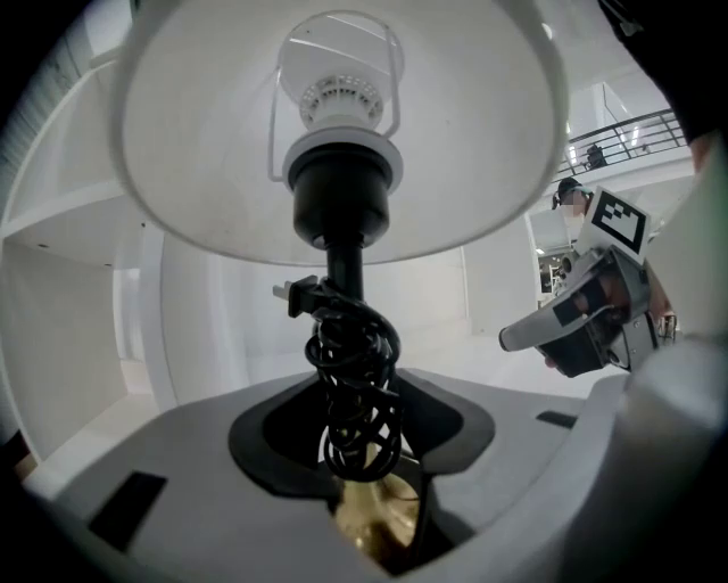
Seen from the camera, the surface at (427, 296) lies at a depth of nineteen inches.
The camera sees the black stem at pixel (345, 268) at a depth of four inches.
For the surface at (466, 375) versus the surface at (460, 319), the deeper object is the surface at (460, 319).
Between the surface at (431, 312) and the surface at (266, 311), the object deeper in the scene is the surface at (431, 312).
